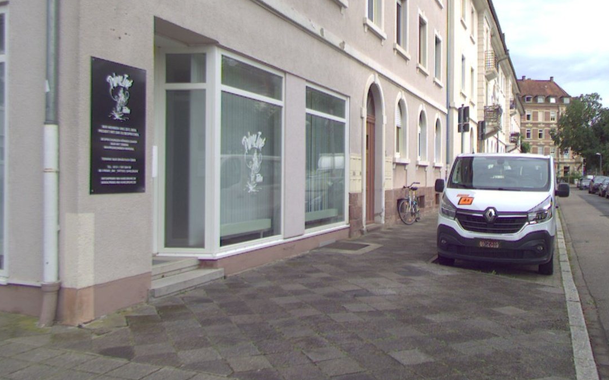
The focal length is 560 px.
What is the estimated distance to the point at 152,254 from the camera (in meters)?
6.21

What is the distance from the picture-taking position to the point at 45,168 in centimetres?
537

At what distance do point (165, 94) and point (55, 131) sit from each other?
2.95 metres

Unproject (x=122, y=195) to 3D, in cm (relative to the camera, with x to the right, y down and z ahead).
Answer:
(-181, 5, 582)

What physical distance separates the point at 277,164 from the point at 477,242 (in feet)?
11.2

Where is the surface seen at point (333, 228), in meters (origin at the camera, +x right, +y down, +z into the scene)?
(0.58, 0.72, 11.10)

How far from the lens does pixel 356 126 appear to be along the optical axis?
485 inches

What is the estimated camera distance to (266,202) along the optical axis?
945cm

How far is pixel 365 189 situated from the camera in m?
12.7

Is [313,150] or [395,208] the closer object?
[313,150]

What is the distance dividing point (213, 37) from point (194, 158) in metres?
1.54

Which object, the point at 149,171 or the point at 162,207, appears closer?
the point at 149,171

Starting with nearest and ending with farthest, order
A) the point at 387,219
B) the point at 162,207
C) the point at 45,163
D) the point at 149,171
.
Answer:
the point at 45,163 < the point at 149,171 < the point at 162,207 < the point at 387,219

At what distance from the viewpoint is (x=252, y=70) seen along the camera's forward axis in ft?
29.4

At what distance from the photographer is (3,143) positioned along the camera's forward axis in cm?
585

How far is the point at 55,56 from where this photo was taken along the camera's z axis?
534 centimetres

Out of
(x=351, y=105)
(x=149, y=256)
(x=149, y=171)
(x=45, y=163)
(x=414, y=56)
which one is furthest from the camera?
(x=414, y=56)

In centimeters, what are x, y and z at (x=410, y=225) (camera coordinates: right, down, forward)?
(279, 91, 1459)

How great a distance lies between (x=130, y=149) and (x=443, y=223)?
16.2ft

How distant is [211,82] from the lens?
740 centimetres

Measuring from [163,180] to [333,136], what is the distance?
4595mm

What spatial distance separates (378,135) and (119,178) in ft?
30.3

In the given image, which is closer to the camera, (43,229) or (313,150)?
(43,229)
